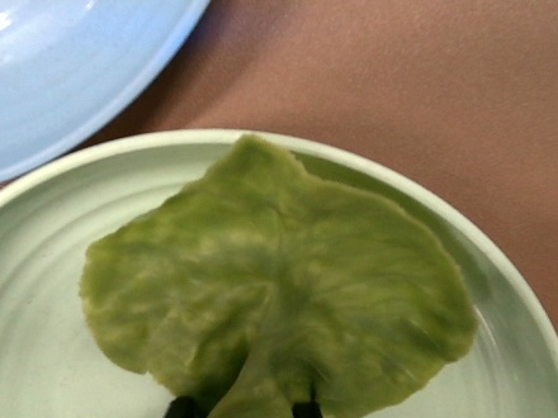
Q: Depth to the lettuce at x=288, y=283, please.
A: about 12.1 cm
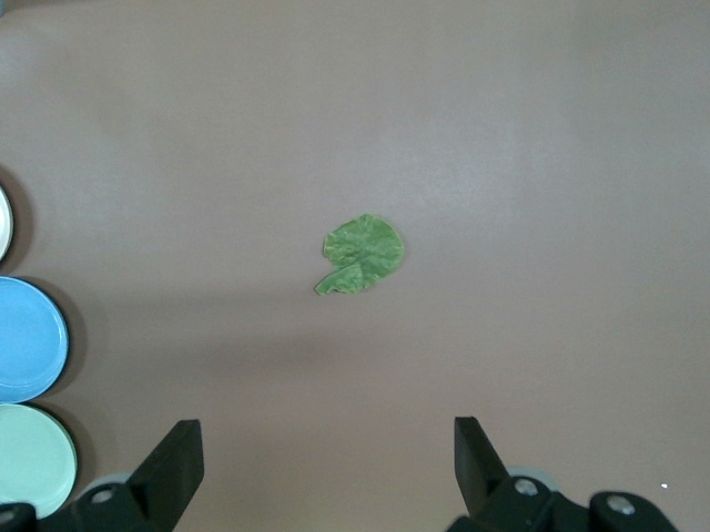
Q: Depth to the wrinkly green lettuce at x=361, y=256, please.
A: about 64.7 cm
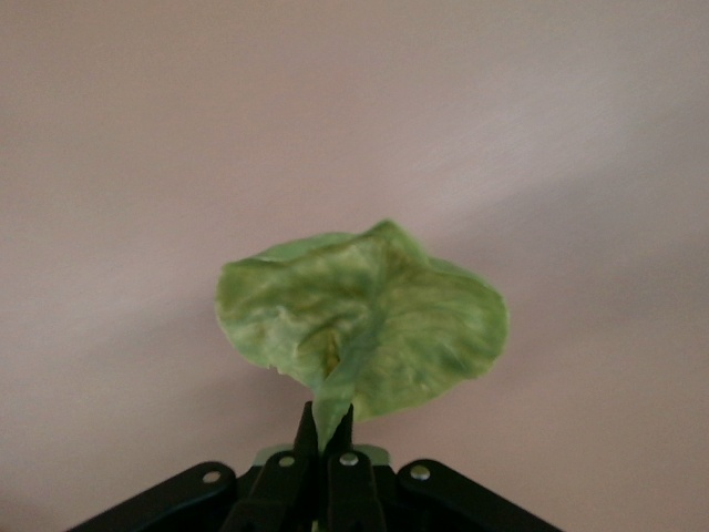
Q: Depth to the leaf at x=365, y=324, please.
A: about 20.2 cm
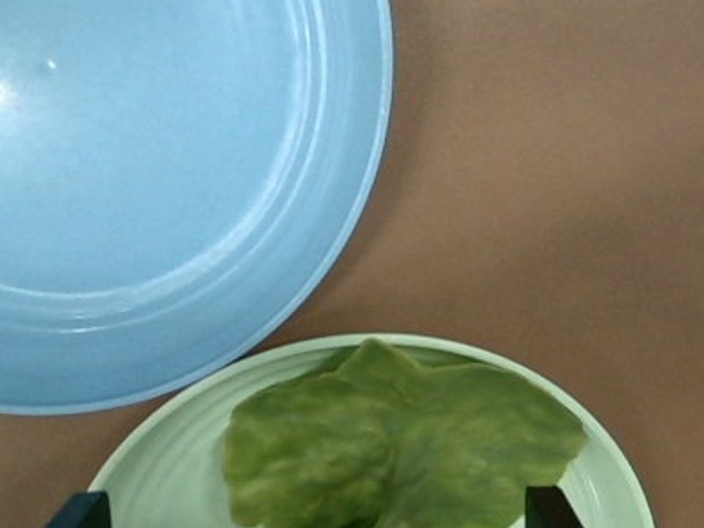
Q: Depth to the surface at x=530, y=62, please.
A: about 21.7 cm
